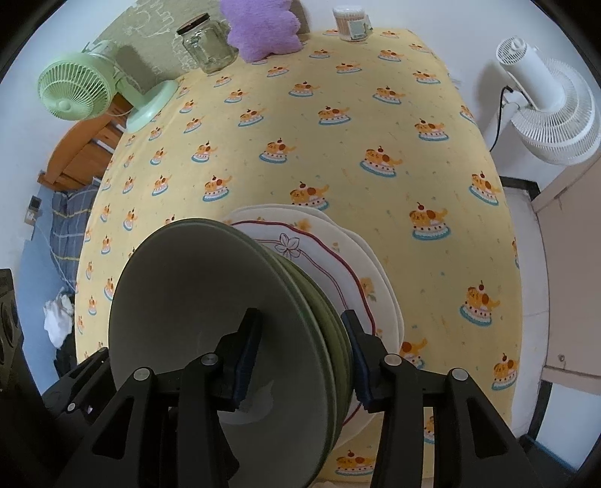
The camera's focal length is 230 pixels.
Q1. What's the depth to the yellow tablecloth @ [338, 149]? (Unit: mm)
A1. 223 millimeters from the camera.

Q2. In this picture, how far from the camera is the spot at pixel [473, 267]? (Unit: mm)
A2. I'd estimate 162 millimeters.

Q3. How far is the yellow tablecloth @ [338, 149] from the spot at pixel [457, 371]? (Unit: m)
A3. The distance is about 0.224 meters.

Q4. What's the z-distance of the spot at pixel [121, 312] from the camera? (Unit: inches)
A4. That's 3.9 inches.

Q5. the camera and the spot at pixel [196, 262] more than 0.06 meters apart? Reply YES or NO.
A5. YES

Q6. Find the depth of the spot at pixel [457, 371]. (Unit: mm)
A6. About 63 millimeters from the camera.

